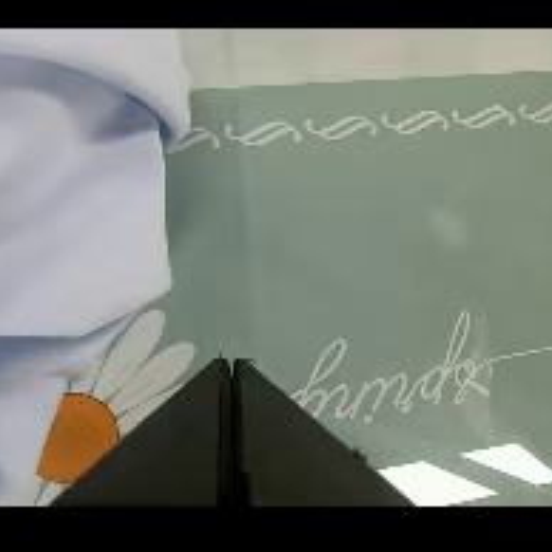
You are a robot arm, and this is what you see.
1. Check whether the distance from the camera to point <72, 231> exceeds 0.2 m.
yes
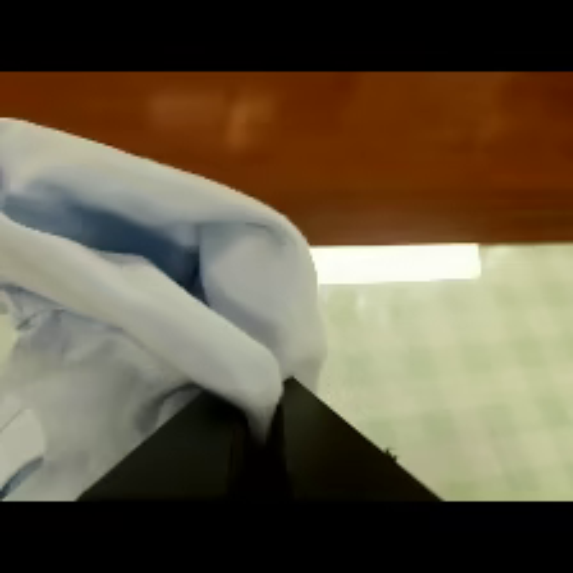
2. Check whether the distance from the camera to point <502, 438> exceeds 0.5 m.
yes
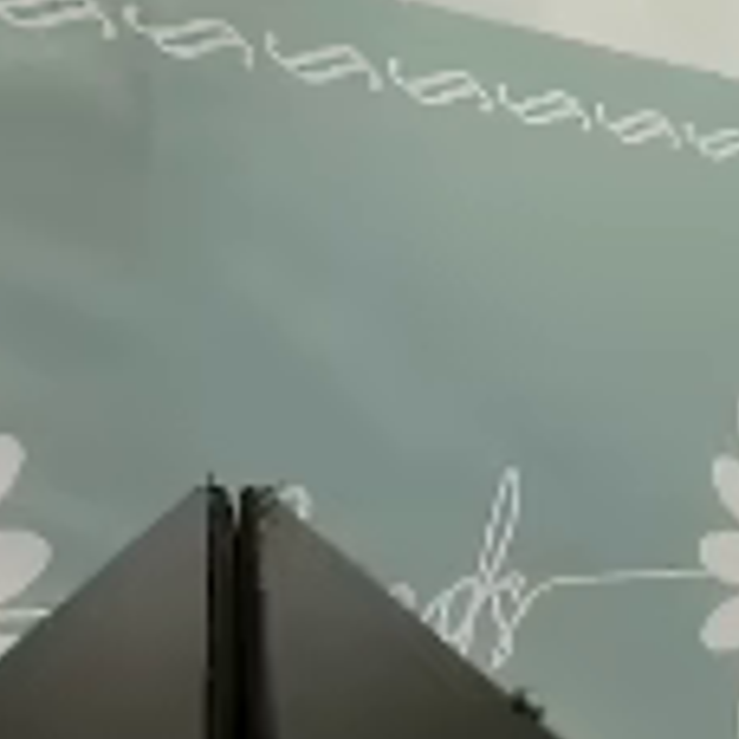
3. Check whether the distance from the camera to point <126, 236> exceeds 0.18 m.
yes
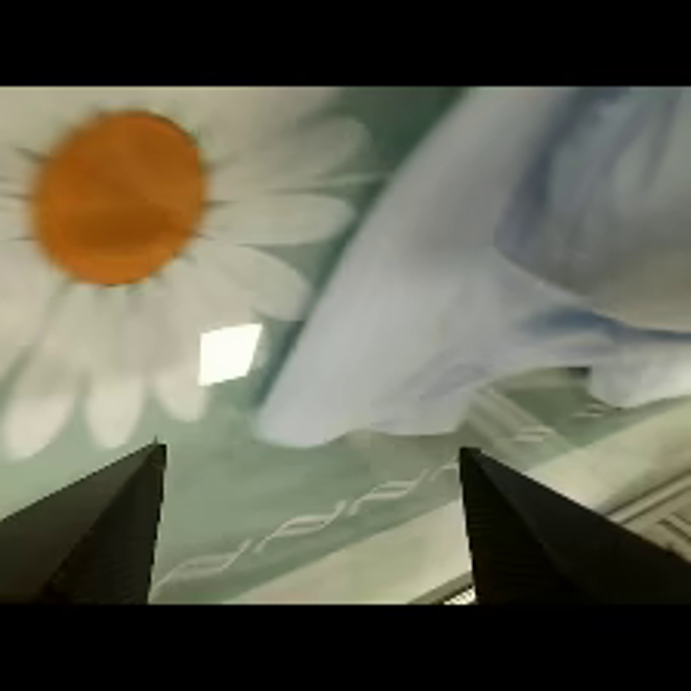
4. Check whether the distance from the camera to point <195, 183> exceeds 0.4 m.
no
